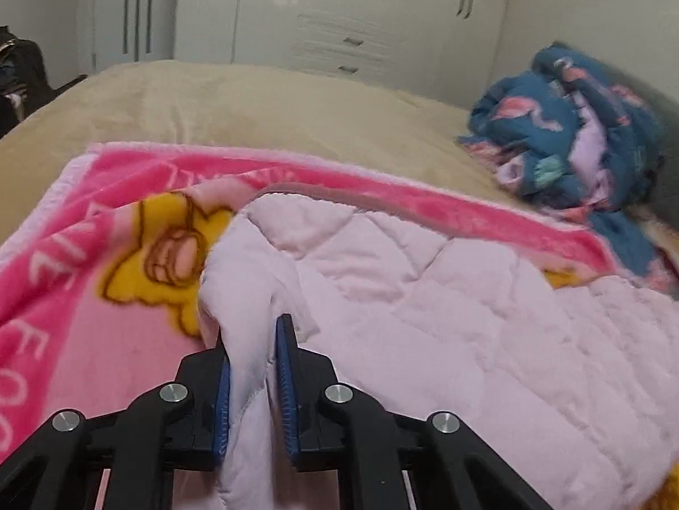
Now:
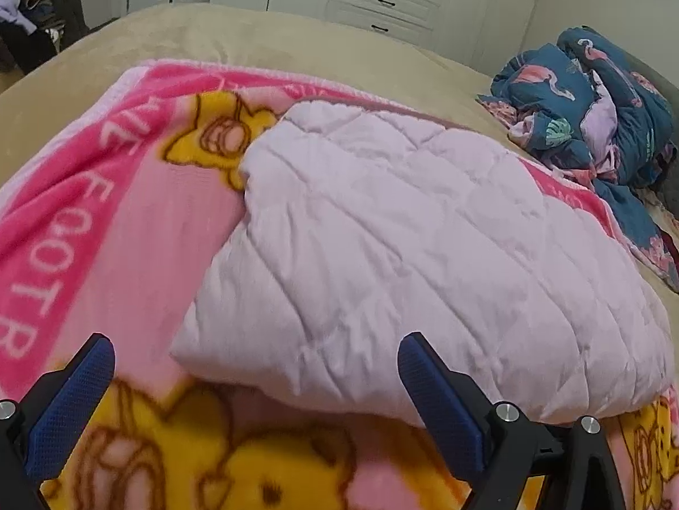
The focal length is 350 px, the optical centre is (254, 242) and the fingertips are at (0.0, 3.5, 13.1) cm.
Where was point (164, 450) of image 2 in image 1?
out of view
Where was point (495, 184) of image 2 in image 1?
[523, 313]
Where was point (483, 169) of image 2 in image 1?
[503, 293]
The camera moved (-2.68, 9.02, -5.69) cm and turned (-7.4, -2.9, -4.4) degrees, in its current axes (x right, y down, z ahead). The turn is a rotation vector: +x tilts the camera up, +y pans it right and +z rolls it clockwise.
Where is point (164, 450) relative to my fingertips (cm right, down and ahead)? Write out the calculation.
In image 1: out of view, so can't triangulate
Estimated depth ≈ 17.8 cm
Right of the camera ≈ -5.4 cm
Down from the camera ≈ 12.5 cm
Offset = (right, down, depth) − fingertips = (-5.4, 12.5, 17.8) − (0.0, 3.5, 13.1) = (-5.4, 9.0, 4.7) cm
Between the fingers? no
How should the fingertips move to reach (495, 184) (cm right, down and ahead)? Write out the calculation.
In image 1: (523, 313)
Lens distortion: too large to triangulate
Estimated depth ≈ 25.0 cm
Right of the camera ≈ 21.1 cm
Down from the camera ≈ -5.0 cm
Offset = (right, down, depth) − fingertips = (21.1, -5.0, 25.0) − (0.0, 3.5, 13.1) = (21.1, -8.5, 11.9) cm
Between the fingers? no
